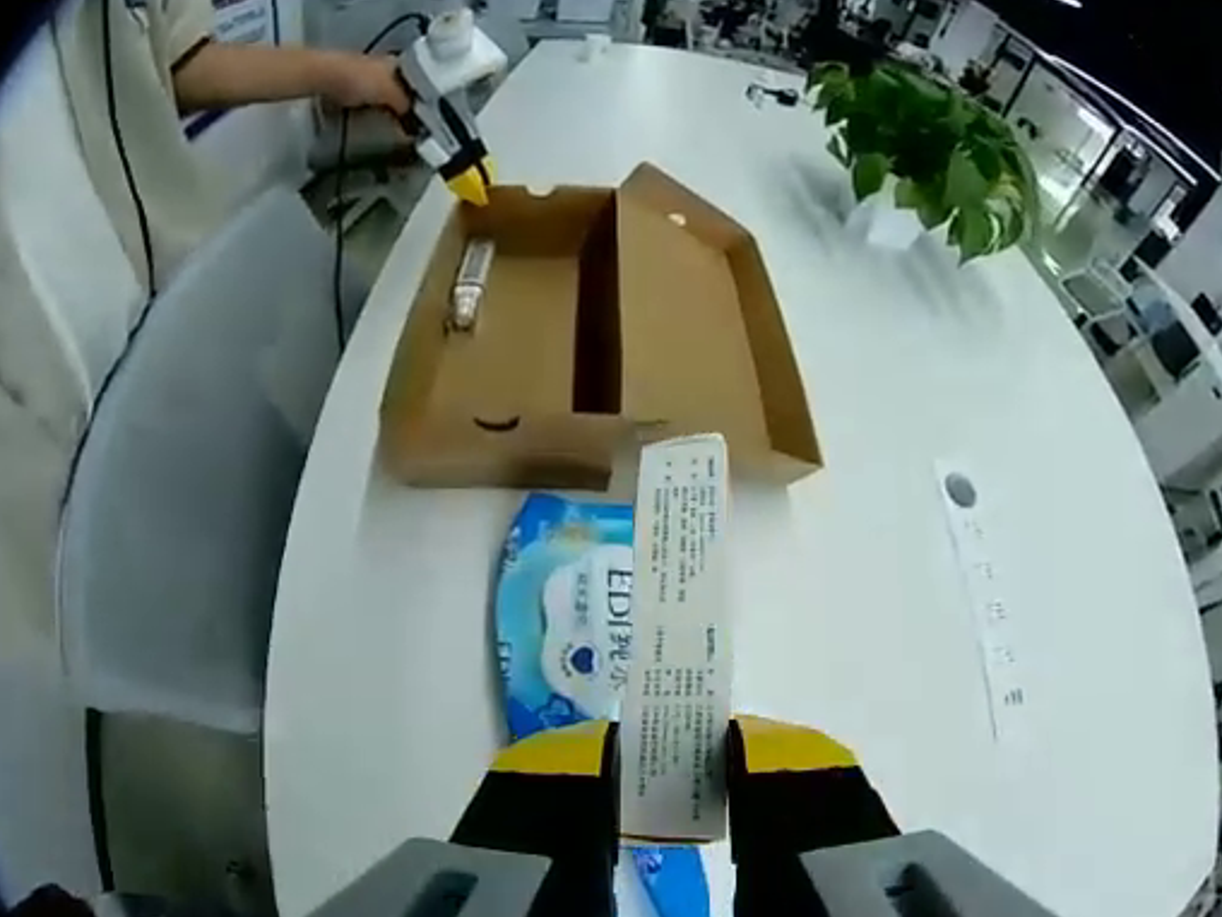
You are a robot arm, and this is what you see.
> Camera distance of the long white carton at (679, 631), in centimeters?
12.5 cm
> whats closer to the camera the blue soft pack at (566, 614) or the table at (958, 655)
the blue soft pack
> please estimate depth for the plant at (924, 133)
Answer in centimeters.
45.4 cm
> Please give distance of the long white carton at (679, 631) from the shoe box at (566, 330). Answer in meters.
0.379 m
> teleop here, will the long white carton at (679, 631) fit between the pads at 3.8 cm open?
yes
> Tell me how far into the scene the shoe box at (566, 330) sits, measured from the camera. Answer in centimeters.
43.9 cm
